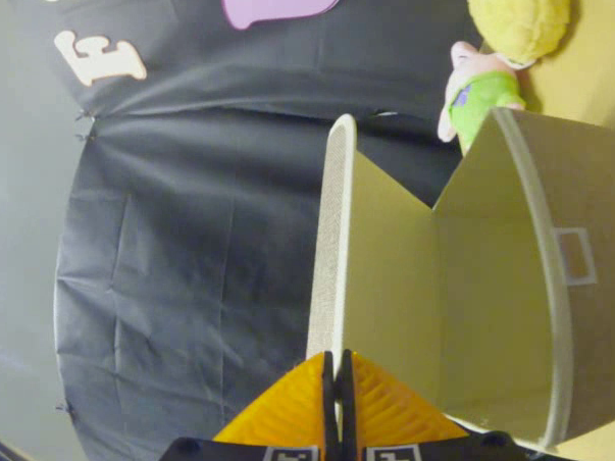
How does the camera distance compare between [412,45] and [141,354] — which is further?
[141,354]

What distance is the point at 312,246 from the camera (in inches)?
35.74

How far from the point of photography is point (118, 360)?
850 millimetres

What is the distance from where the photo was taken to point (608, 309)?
0.12 metres

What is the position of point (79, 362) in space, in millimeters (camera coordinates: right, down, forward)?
(-784, 507, 849)

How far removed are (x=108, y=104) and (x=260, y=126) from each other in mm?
648

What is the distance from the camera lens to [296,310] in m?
0.87

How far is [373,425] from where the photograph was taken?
8.4cm

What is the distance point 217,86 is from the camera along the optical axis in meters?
0.91

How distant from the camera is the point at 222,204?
0.97 metres

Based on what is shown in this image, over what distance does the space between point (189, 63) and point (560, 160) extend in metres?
0.98

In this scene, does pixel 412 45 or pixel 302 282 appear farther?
pixel 302 282

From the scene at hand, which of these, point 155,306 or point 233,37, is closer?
point 233,37

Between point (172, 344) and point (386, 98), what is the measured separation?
1001 millimetres

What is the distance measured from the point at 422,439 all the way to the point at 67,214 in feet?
4.36

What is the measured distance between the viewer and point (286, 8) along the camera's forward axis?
0.63 metres

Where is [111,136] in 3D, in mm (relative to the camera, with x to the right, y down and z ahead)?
(-755, -400, 1074)

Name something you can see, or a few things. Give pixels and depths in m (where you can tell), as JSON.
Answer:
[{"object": "box", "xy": [599, 282], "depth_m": 0.131}, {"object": "soft doll", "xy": [502, 47], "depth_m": 0.319}, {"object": "lid", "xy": [330, 241]}]
